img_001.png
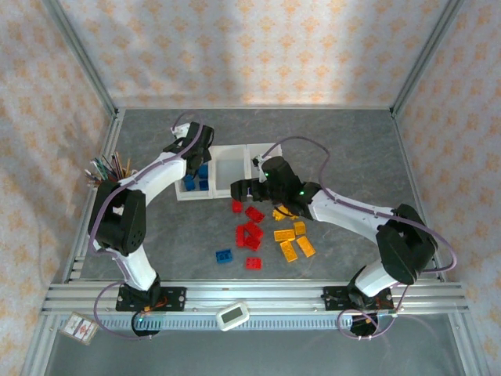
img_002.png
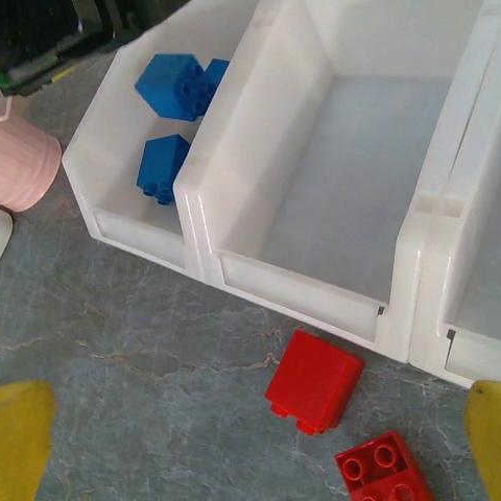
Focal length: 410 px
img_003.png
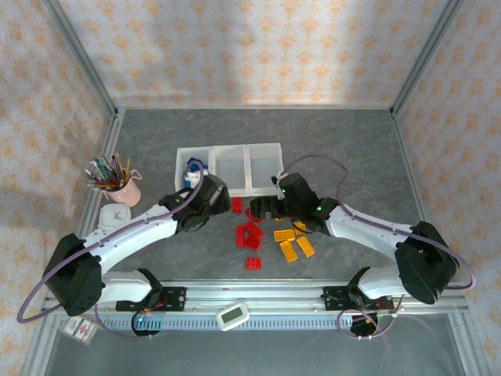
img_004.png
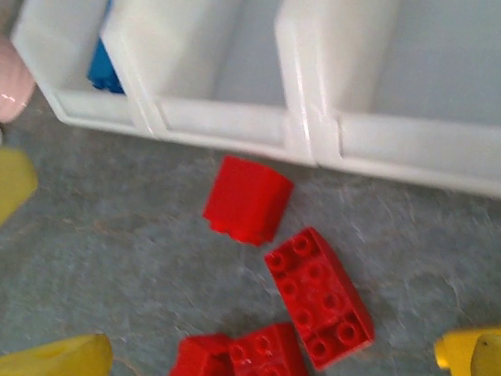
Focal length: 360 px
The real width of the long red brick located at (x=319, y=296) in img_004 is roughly 3.5 cm.
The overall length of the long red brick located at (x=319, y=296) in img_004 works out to 6.2 cm.
